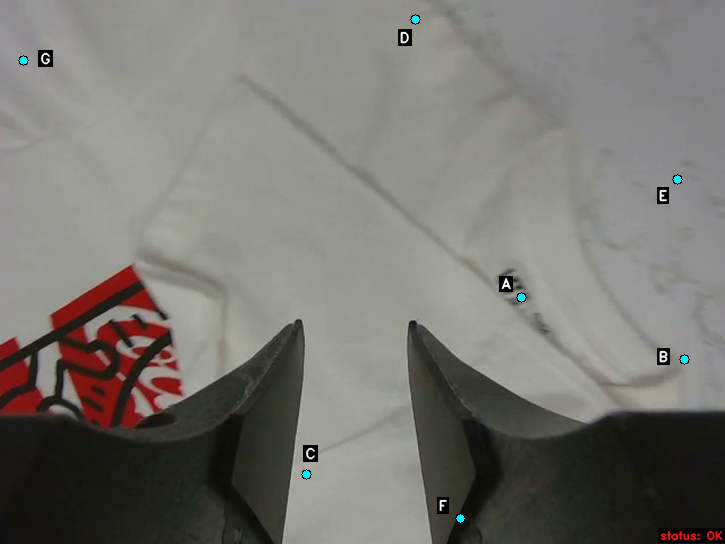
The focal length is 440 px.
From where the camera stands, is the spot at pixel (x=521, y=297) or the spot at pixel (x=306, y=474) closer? The spot at pixel (x=521, y=297).
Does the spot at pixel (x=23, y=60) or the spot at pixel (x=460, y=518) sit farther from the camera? The spot at pixel (x=23, y=60).
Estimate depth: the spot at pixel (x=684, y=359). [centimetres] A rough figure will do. 24 centimeters.
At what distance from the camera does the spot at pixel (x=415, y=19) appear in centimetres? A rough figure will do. 22 centimeters.
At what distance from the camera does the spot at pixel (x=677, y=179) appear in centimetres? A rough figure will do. 22 centimeters.
